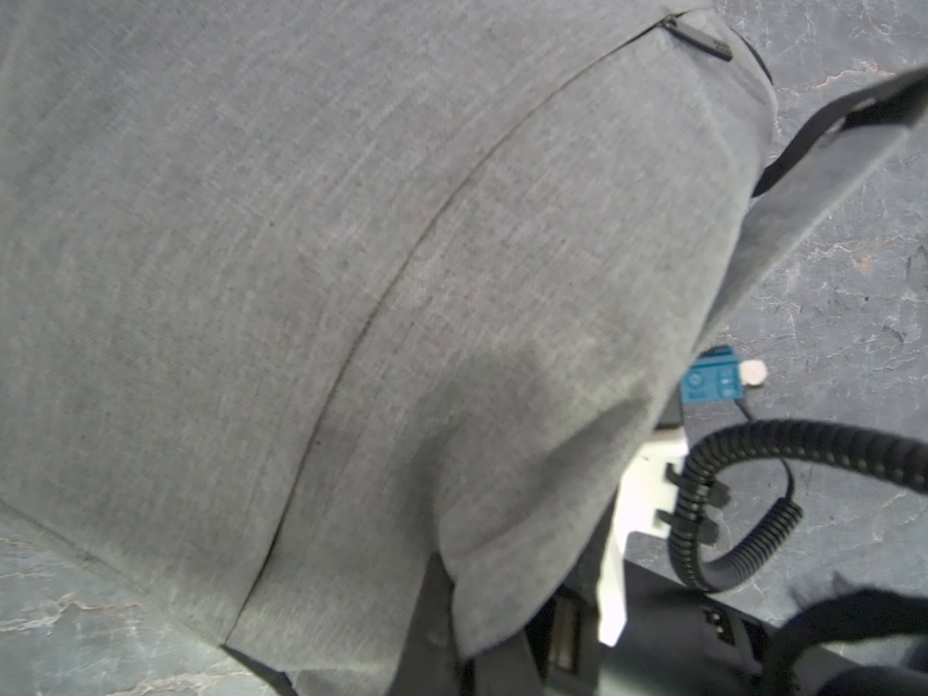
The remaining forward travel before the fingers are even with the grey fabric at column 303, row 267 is 3.4 cm.
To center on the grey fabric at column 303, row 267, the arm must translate left.
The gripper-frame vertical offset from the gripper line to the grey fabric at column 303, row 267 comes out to 6.1 cm up.
